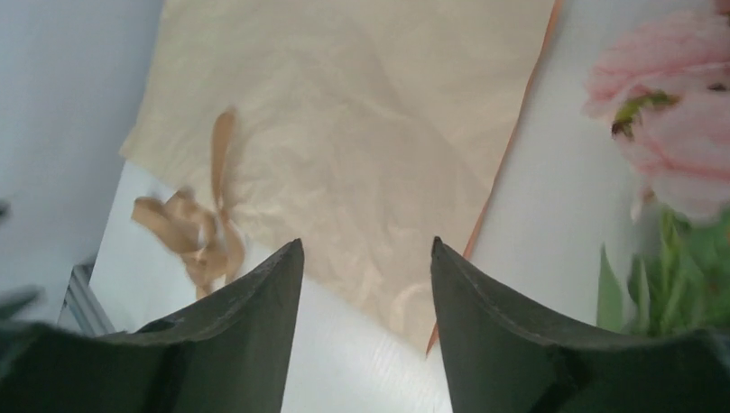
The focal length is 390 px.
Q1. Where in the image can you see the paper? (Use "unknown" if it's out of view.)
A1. (364,123)

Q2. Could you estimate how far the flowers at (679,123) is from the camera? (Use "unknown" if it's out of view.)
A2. 156 mm

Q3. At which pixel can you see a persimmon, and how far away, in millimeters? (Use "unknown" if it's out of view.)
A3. unknown

